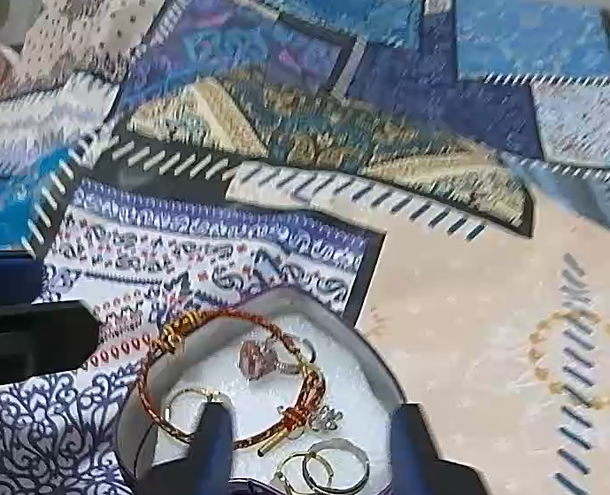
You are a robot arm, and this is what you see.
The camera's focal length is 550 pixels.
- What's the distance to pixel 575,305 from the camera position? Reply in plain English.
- Seen from the camera, pixel 575,305 lies at a depth of 23.8 centimetres.
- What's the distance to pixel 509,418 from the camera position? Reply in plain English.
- Seen from the camera, pixel 509,418 lies at a depth of 19.6 centimetres.
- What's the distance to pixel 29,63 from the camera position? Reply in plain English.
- Seen from the camera, pixel 29,63 lies at a depth of 56.9 centimetres.
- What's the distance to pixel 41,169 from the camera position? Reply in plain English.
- Seen from the camera, pixel 41,169 lies at a depth of 29.2 centimetres.
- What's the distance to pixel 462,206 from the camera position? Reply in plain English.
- Seen from the camera, pixel 462,206 lies at a depth of 28.0 centimetres.
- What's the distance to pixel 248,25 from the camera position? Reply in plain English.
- Seen from the camera, pixel 248,25 lies at a depth of 55.5 centimetres.
